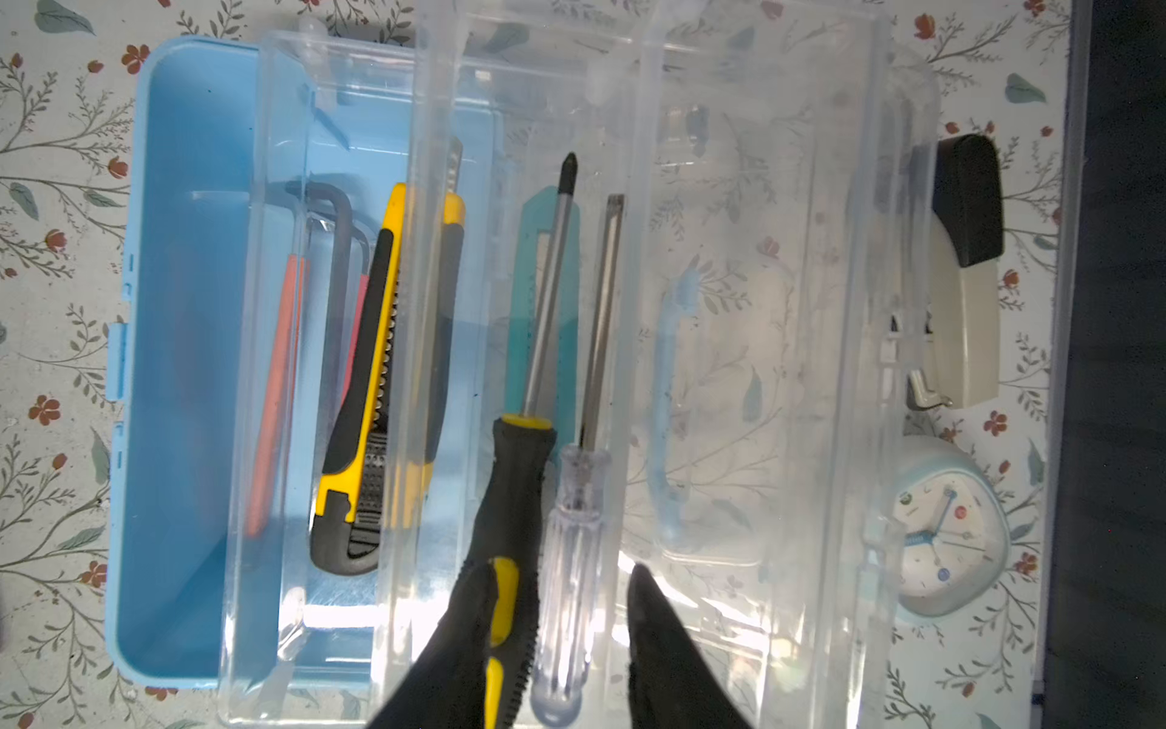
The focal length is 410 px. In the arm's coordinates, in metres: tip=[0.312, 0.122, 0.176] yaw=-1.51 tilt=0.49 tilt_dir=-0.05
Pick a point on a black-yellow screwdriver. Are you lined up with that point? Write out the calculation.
Black-yellow screwdriver: at (517, 492)
Where the gripper would land: (553, 544)
Gap right in the image ≈ -0.010 m
Gap up in the image ≈ 0.016 m
Image right, in the arm's axes = (cos(yaw), sin(yaw)) = (cos(-1.51), sin(-1.51)) = (0.061, -0.998)
Image up, in the arm's axes = (-sin(yaw), cos(yaw)) = (0.998, 0.061)
Move = gap right × image right + gap up × image up = -0.010 × (0.061, -0.998) + 0.016 × (0.998, 0.061) = (0.015, 0.011) m
Target = tip + move = (0.312, 0.122) + (0.015, 0.011) = (0.327, 0.133) m
Length of the move = √(0.015² + 0.011²) = 0.019 m
Lined up (within 0.02 m)? 0.019 < 0.02, so yes
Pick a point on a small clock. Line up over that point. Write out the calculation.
Small clock: at (945, 536)
Where the gripper would land: (553, 544)
Gap right in the image ≈ 0.249 m
Gap up in the image ≈ -0.053 m
Image right, in the arm's axes = (cos(yaw), sin(yaw)) = (cos(-1.51), sin(-1.51)) = (0.061, -0.998)
Image up, in the arm's axes = (-sin(yaw), cos(yaw)) = (0.998, 0.061)
Move = gap right × image right + gap up × image up = 0.249 × (0.061, -0.998) + (-0.053) × (0.998, 0.061) = (-0.038, -0.252) m
Target = tip + move = (0.312, 0.122) + (-0.038, -0.252) = (0.274, -0.130) m
Length of the move = √((-0.038)² + (-0.252)²) = 0.255 m
Lined up already (within 0.02 m)? 0.255 ≥ 0.02, so no
